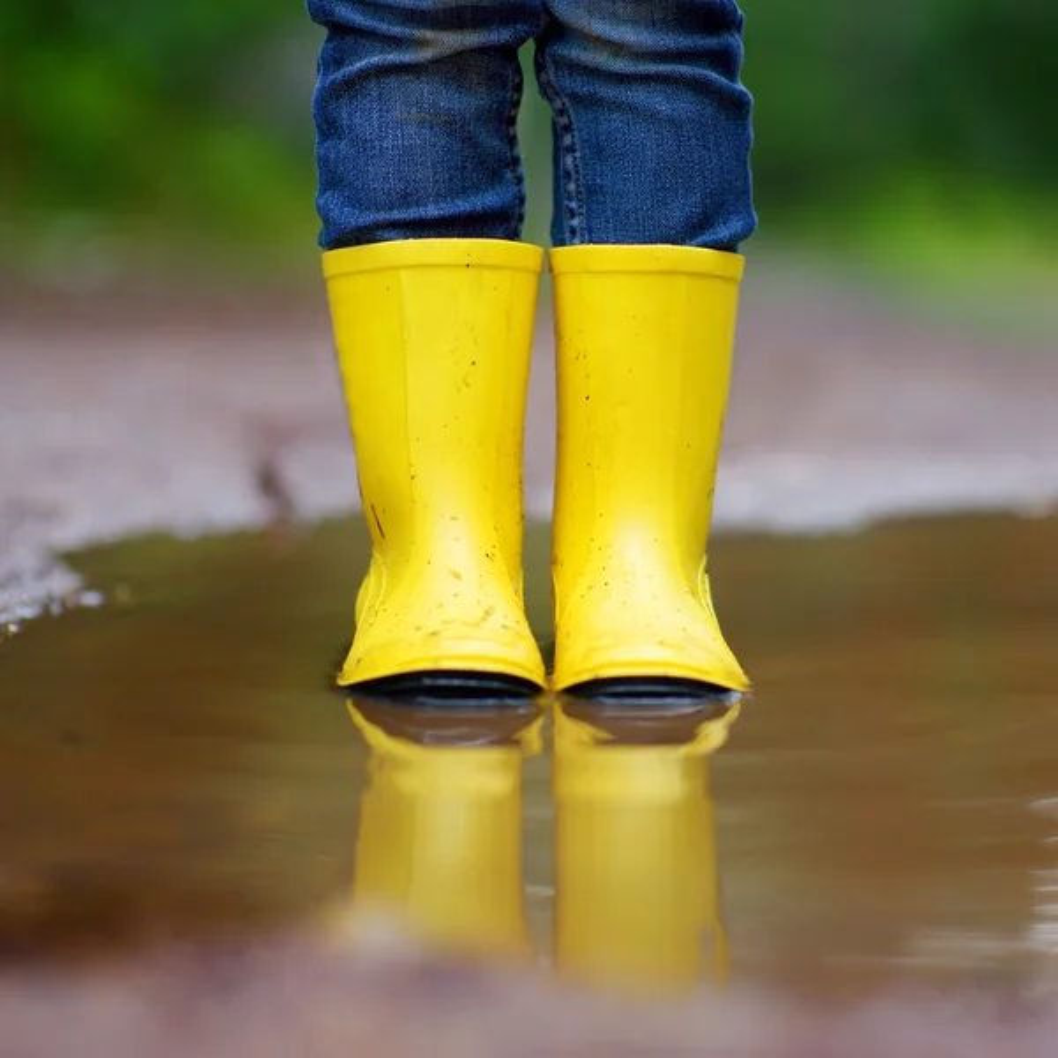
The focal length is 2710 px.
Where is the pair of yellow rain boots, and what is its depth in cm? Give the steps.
Position in the image: (473, 445)
Edges: (508, 244), (561, 688)
Apparent size = sqrt((561 - 508)^2 + (688 - 244)^2) = 447 px
Real size ≈ 20.4 cm
Depth = focal length * real size / apparent size = 2710 * 20.4 / 447 = 123.7 cm
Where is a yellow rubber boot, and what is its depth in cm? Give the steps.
Position in the image: (439, 452)
Edges: (432, 240), (447, 670)
Apparent size = sqrt((447 - 432)^2 + (670 - 240)^2) = 430 px
Real size ≈ 19.6 cm
Depth = focal length * real size / apparent size = 2710 * 19.6 / 430 = 123.5 cm
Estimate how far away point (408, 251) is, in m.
1.220
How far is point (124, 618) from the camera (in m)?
1.382
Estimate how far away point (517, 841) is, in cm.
102.1
